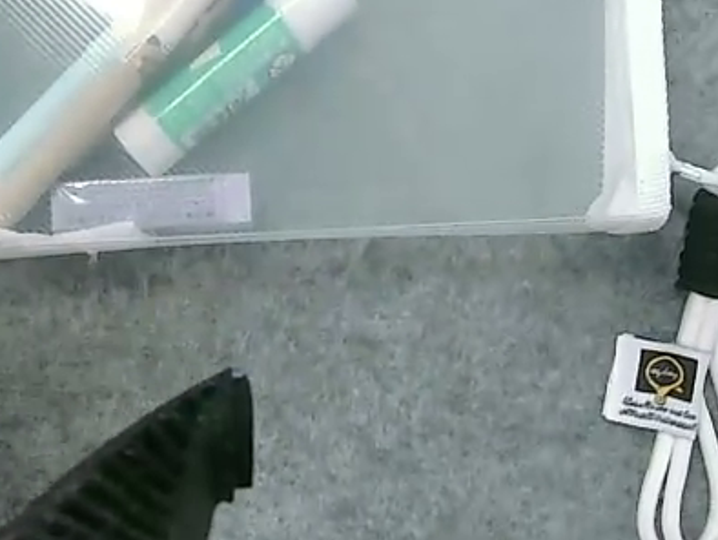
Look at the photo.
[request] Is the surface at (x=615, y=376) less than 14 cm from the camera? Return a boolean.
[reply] False
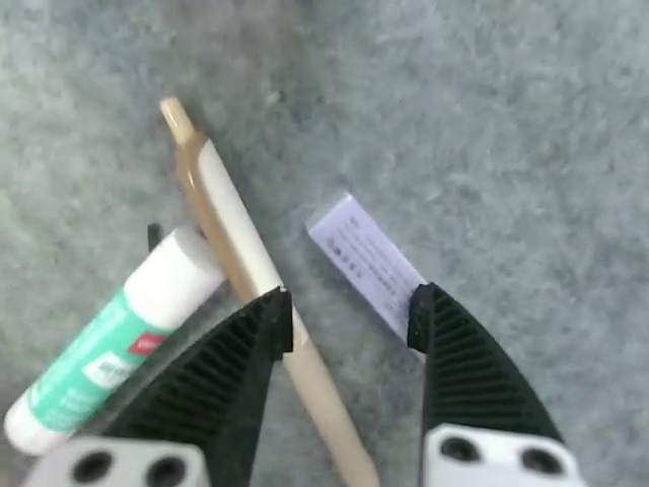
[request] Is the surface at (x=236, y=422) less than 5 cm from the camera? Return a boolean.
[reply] False
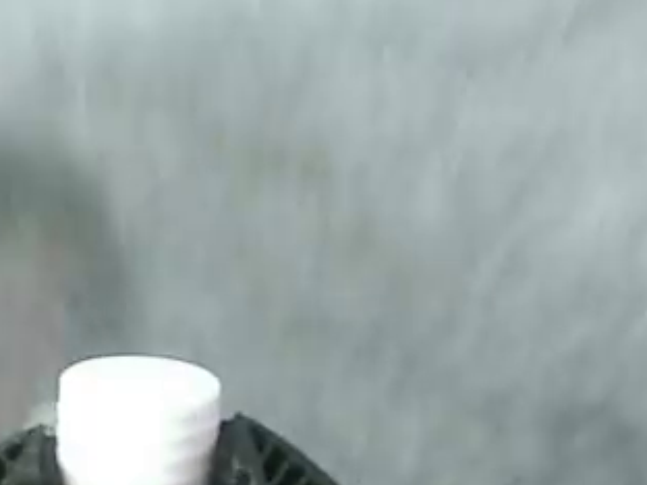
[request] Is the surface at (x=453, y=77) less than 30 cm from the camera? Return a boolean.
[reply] True
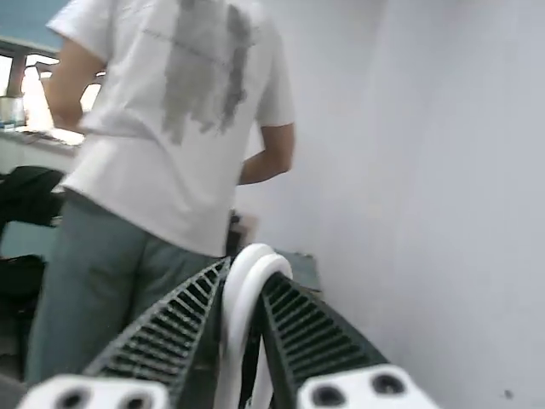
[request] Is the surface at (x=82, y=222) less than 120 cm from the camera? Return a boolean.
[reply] True
